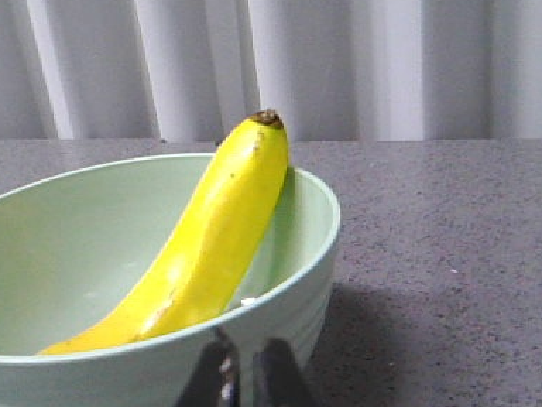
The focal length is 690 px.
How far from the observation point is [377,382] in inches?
13.46

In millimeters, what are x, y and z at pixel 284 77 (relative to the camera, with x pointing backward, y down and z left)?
(-692, -126, -13)

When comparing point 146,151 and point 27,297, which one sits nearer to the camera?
point 27,297

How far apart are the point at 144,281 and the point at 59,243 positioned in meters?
0.067

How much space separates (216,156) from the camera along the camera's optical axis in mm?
353

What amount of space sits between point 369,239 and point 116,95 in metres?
0.405

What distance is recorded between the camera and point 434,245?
46.8 cm

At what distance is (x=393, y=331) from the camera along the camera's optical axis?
38.1cm

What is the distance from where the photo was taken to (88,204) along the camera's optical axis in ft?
1.276

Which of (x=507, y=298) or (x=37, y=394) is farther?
(x=507, y=298)

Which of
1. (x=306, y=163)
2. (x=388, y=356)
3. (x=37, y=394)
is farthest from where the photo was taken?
(x=306, y=163)

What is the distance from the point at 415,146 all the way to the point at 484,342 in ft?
1.038

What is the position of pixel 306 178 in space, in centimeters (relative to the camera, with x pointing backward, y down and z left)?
(-34.4, -1.2, -1.8)

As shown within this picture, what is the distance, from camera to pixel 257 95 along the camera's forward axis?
2.363 ft

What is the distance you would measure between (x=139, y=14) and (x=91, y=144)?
163 millimetres

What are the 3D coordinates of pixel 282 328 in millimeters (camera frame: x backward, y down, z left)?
(-250, 45, -4)

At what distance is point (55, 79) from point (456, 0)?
450 mm

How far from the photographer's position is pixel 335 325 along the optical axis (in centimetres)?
39.1

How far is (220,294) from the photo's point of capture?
13.47 inches

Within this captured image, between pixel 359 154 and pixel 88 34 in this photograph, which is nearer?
pixel 359 154

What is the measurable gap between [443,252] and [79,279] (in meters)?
0.231

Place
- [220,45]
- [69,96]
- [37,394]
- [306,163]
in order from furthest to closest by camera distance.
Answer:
[69,96] → [220,45] → [306,163] → [37,394]

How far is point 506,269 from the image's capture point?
429 millimetres
